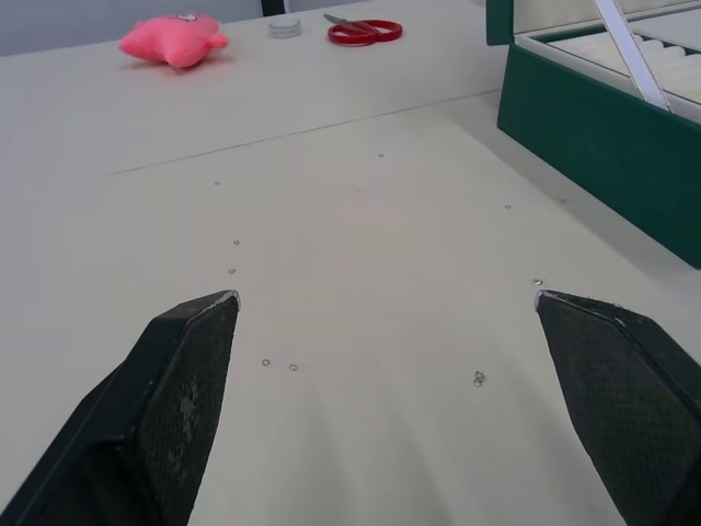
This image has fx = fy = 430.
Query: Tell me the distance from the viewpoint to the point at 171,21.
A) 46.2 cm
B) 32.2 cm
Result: A
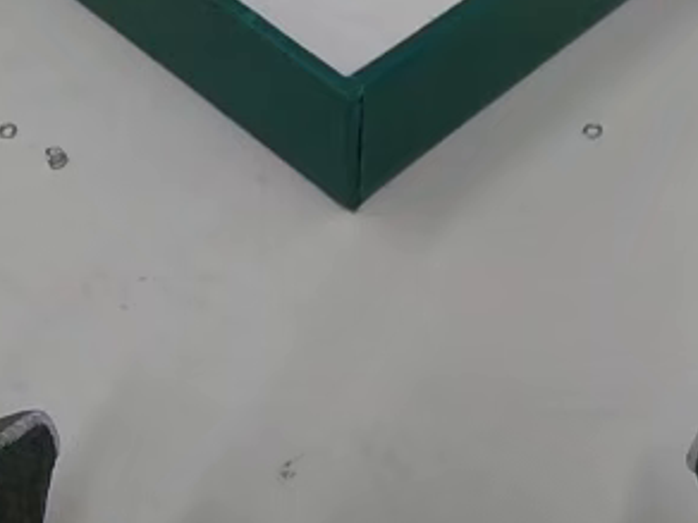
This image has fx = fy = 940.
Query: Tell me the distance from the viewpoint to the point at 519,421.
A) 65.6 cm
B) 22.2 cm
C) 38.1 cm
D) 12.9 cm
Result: D
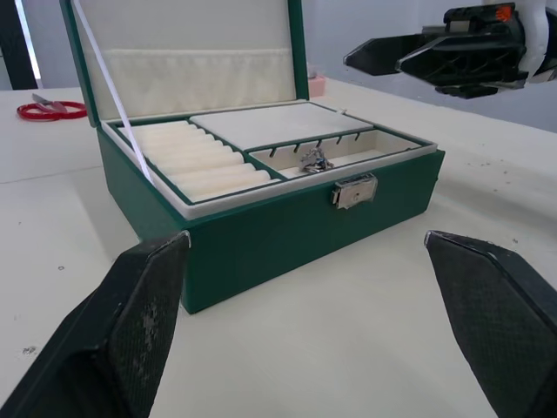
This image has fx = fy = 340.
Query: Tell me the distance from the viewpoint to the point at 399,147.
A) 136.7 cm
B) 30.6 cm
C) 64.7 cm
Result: B
